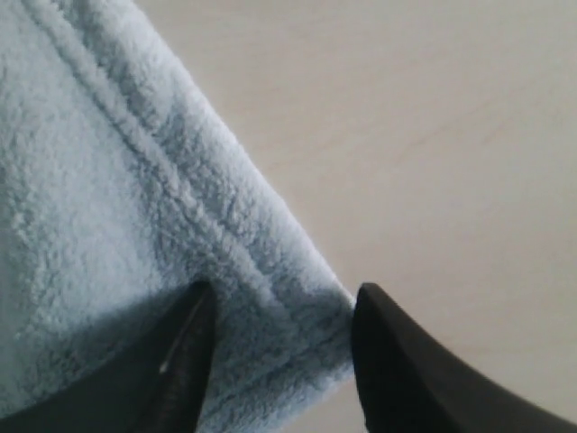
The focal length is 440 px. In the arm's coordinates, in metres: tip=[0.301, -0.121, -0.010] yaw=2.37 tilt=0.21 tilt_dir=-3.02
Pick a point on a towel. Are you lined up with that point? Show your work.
Towel: at (132, 198)
Spot straight below the gripper: (284, 315)
Offset right in the picture ≈ -0.038 m
Offset up in the picture ≈ 0.033 m
Picture right, in the arm's axes = (cos(yaw), sin(yaw)) = (cos(2.37), sin(2.37)) = (-0.717, 0.697)
Picture up, in the arm's axes = (-sin(yaw), cos(yaw)) = (-0.697, -0.717)
Move = offset right * picture right + offset up * picture up = -0.038 * (-0.717, 0.697) + 0.033 * (-0.697, -0.717) = (0.004, -0.050) m
Goal = tip + move = (0.301, -0.121) + (0.004, -0.050) = (0.305, -0.171) m
Distance to move = sqrt(0.004^2 + (-0.050)^2) = 0.050 m
Lined up (within 0.02 m)? 0.050 >= 0.02, so no
